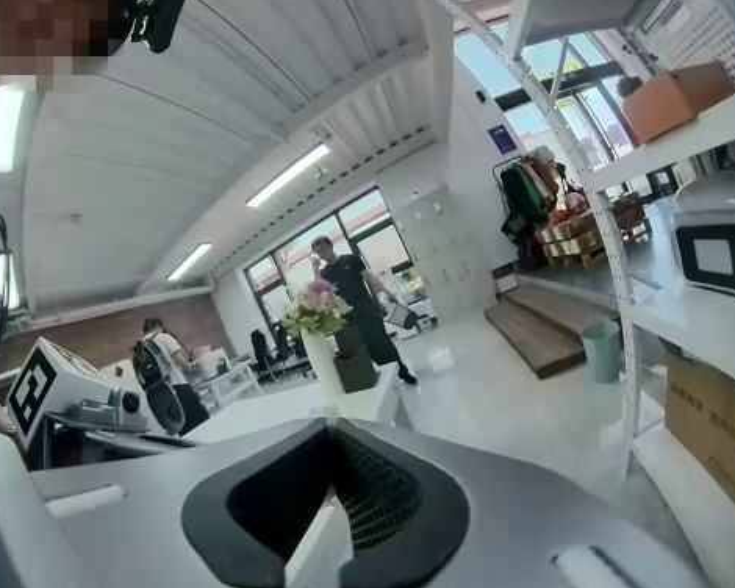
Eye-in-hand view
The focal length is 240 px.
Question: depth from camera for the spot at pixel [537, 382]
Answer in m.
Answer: about 1.34 m

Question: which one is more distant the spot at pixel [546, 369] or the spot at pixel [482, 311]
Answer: the spot at pixel [482, 311]

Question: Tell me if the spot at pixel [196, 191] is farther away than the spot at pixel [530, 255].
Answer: no

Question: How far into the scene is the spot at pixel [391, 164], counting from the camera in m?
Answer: about 3.68 m

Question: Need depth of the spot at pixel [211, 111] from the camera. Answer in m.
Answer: about 1.43 m

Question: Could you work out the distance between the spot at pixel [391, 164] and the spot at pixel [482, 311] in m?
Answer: about 2.68 m

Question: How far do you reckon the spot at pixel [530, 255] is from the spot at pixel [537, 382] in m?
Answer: about 2.12 m

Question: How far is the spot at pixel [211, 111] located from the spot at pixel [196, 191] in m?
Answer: about 1.11 m

